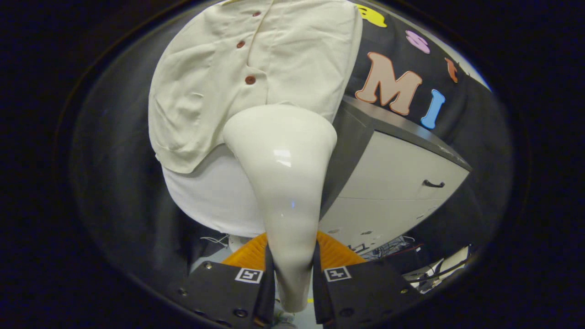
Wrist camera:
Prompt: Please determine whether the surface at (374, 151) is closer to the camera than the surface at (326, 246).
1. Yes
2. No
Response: 2

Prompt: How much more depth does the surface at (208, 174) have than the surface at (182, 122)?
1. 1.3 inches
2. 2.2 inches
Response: 2

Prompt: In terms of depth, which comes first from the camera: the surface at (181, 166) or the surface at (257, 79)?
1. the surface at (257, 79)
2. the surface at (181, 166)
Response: 1

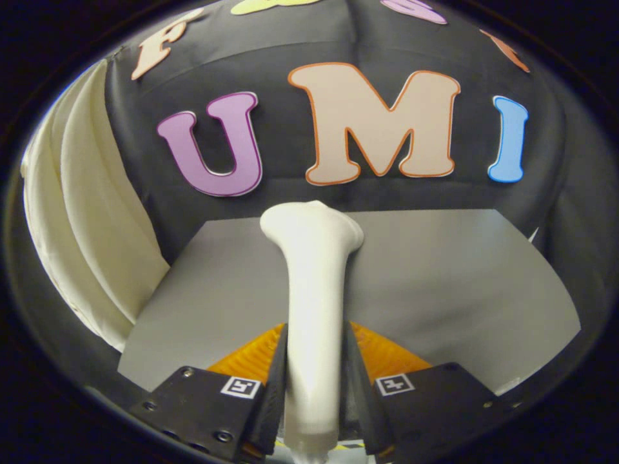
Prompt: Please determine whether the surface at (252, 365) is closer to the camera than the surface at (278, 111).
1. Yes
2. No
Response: 1

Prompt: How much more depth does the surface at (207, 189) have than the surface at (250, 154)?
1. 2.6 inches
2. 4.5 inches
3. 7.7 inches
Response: 1

